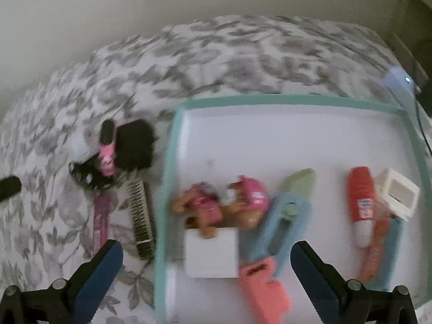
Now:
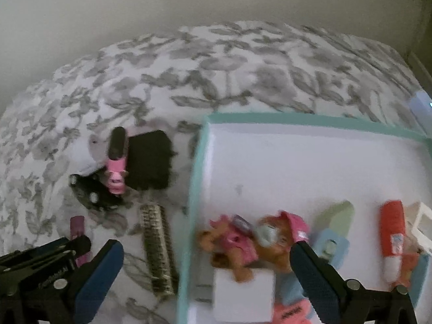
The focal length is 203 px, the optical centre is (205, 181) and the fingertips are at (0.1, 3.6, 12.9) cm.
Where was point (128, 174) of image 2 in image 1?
[116, 157]
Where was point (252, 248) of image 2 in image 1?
[217, 209]
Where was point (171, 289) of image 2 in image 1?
[152, 251]
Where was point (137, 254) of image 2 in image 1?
[126, 225]
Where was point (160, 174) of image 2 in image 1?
[144, 156]
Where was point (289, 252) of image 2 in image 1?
[248, 212]
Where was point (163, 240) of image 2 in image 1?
[146, 209]
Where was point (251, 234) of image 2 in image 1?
[214, 196]
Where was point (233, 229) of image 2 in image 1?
[200, 194]
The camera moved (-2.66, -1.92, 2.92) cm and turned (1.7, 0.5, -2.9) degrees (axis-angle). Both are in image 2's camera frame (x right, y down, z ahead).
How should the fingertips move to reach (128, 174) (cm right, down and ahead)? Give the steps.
Match in image 1: (116, 157)
Lens distortion: too large to triangulate
Depth by eye ≈ 17.9 cm
Right of the camera ≈ -7.2 cm
Down from the camera ≈ -0.7 cm
Offset = (right, down, depth) − fingertips = (-7.2, -0.7, 17.9) − (0.1, 3.6, 12.9) = (-7.3, -4.3, 5.0) cm
Between the fingers? no
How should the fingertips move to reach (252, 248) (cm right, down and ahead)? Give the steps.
Match in image 1: (217, 209)
Lens distortion: too large to triangulate
Depth by eye ≈ 13.1 cm
Right of the camera ≈ 3.3 cm
Down from the camera ≈ 4.6 cm
Offset = (right, down, depth) − fingertips = (3.3, 4.6, 13.1) − (0.1, 3.6, 12.9) = (3.2, 1.0, 0.2) cm
Between the fingers? maybe
